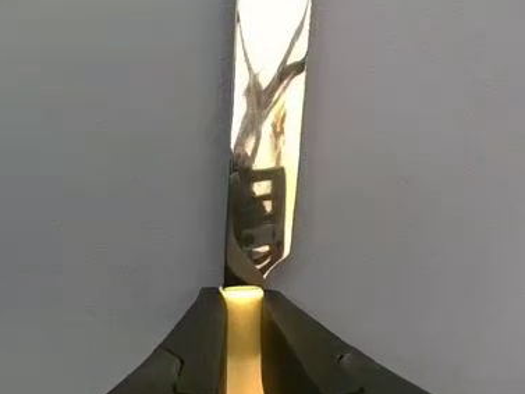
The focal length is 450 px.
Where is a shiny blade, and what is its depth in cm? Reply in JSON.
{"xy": [272, 59], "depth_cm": 9.3}
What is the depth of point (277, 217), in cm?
10.0
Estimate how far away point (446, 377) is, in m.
0.130
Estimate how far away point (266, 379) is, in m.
0.087
